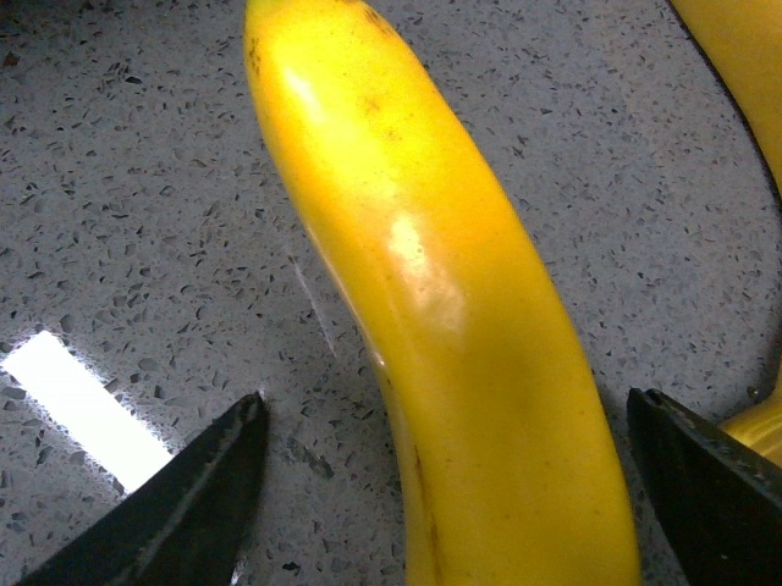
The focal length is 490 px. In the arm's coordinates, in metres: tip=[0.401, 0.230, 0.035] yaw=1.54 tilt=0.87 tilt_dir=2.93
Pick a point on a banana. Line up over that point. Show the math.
Banana: pixel (451, 304)
Spot straight below the gripper: (429, 407)
Gap right in the image ≈ -0.005 m (measured in the arm's xy plane; from this camera angle, the point appears right of the landing spot)
Gap up in the image ≈ 0.013 m
Image right, in the arm's axes = (cos(yaw), sin(yaw)) = (cos(1.54), sin(1.54)) = (0.031, 1.000)
Image up, in the arm's axes = (-sin(yaw), cos(yaw)) = (-1.000, 0.031)
Move = gap right × image right + gap up × image up = -0.005 × (0.031, 1.000) + 0.013 × (-1.000, 0.031) = (-0.013, -0.005) m
New position = tip + move = (0.401, 0.230) + (-0.013, -0.005) = (0.388, 0.225) m
Distance to move = √((-0.013)² + (-0.005)²) = 0.014 m
Lined up already (within 0.02 m)? 0.014 < 0.02, so yes
